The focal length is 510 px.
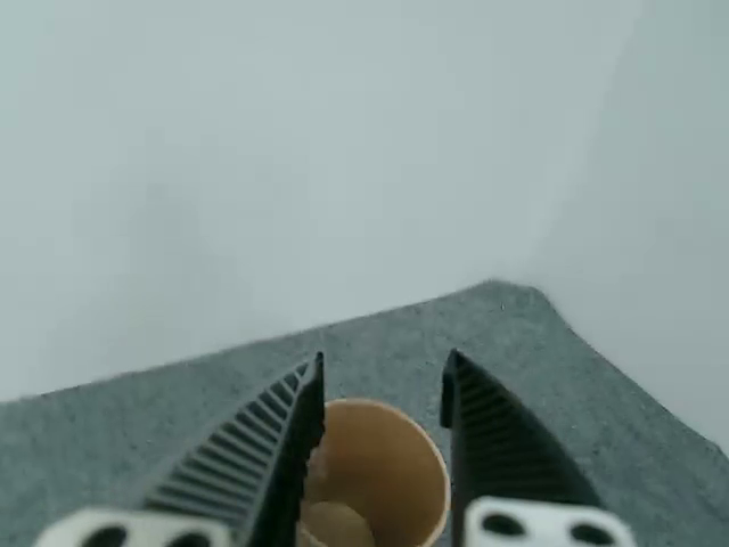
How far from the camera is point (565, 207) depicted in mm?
593

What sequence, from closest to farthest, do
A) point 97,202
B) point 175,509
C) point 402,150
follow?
1. point 175,509
2. point 97,202
3. point 402,150

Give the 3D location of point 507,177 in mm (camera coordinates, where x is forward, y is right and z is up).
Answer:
(540, 151, 101)

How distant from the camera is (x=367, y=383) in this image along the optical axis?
498 mm

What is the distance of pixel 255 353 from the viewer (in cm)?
49.8

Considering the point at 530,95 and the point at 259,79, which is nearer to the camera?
the point at 259,79

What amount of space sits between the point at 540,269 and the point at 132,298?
0.464 metres

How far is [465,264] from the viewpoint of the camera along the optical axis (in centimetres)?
60.4

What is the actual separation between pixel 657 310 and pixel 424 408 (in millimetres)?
267

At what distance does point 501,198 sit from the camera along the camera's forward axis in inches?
22.02

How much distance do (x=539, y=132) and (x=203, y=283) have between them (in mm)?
358

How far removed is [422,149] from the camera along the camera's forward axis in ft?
1.496

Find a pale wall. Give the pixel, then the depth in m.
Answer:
(285,148), 0.386 m

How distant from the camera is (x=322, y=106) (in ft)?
1.246

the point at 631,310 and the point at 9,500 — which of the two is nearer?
the point at 9,500

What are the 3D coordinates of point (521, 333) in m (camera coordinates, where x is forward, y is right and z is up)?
(0.611, 0.187, -0.071)

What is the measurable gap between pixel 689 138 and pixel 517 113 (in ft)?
0.523

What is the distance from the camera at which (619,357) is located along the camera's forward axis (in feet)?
1.904

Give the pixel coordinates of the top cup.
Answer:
(381, 486)
